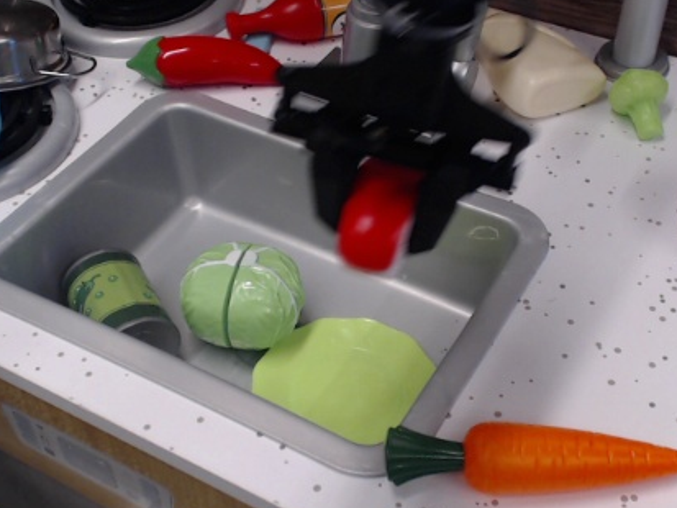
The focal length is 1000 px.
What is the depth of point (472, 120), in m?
0.380
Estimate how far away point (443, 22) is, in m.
0.335
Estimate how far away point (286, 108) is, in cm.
39.2
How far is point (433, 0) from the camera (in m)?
0.332
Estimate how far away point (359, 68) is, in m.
0.392
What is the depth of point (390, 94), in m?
0.366
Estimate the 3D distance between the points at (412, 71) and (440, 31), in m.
0.023
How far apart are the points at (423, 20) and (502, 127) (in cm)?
6.0
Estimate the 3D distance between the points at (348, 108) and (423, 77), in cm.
3.4
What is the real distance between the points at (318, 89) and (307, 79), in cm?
0.7
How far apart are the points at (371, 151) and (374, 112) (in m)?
0.025
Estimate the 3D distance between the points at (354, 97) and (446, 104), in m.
0.036
